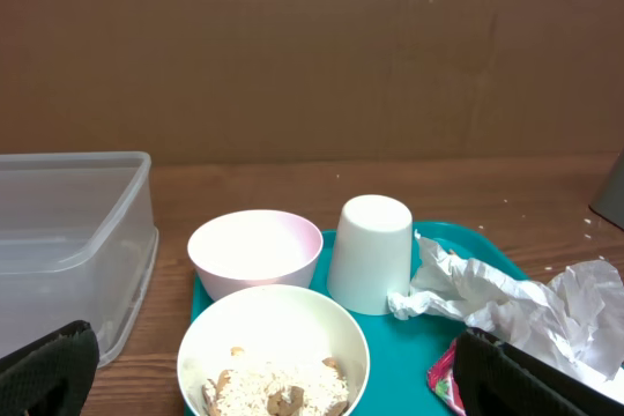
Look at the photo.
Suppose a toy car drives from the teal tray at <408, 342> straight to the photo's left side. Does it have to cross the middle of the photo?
Yes.

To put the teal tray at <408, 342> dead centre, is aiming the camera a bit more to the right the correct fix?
Yes.

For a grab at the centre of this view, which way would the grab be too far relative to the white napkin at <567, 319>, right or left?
Left.

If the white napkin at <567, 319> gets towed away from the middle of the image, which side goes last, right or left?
Left.

